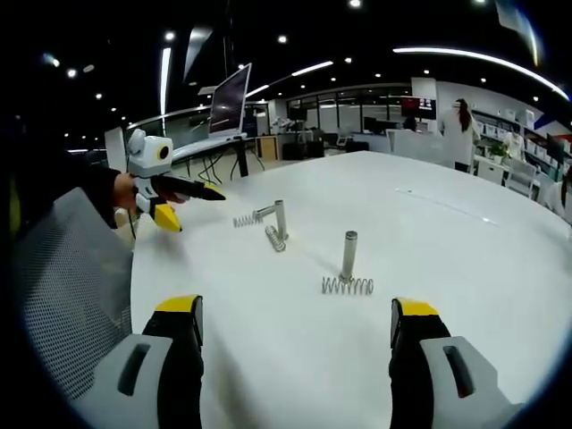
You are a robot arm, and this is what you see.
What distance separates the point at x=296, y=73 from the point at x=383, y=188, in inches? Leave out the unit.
200.2
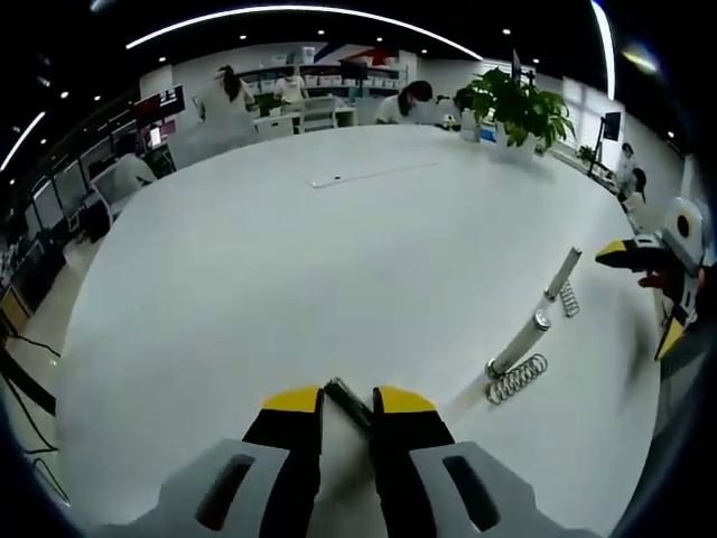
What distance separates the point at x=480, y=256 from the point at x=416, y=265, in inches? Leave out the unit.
2.9
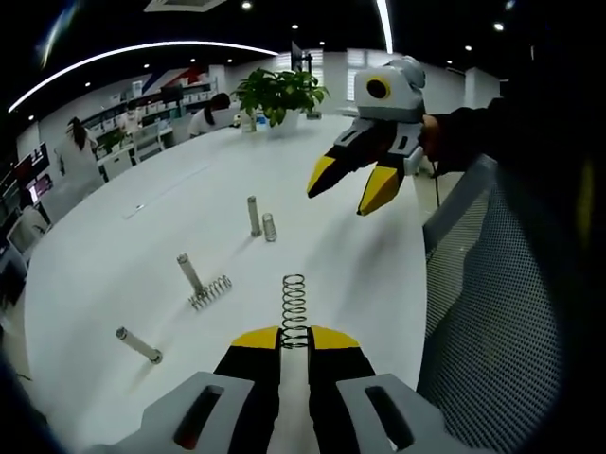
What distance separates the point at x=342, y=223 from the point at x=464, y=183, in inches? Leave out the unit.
8.4
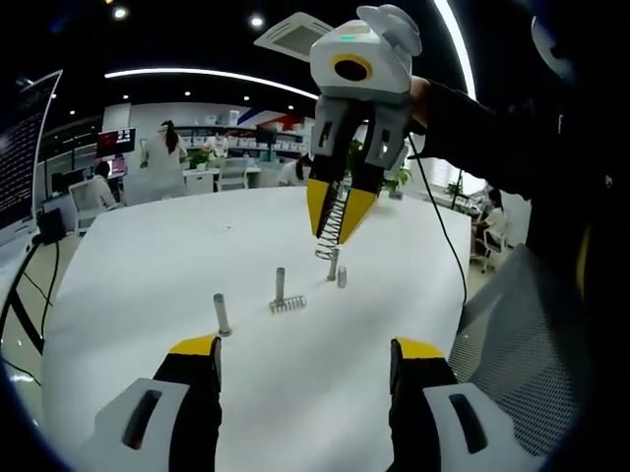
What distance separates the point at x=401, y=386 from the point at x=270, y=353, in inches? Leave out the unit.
7.0
